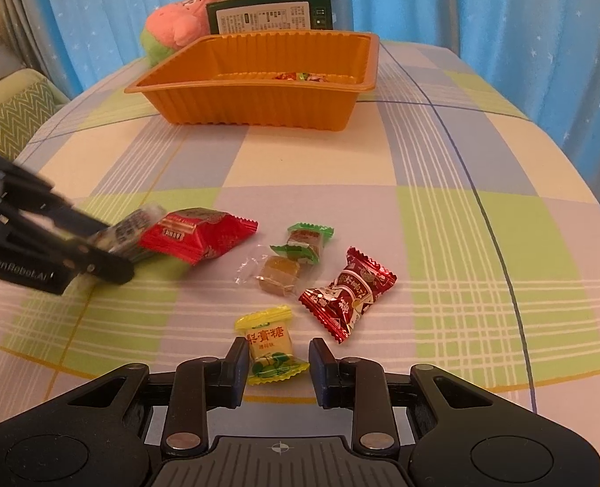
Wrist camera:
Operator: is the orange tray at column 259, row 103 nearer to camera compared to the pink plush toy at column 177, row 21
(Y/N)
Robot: Y
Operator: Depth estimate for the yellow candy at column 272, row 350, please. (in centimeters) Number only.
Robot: 14.7
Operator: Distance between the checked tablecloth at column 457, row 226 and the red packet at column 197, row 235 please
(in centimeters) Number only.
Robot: 18.4
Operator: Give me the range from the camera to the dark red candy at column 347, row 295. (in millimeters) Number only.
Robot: 175
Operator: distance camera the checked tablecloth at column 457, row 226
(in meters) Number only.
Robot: 0.230
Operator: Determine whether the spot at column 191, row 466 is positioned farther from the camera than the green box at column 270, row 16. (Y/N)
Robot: N
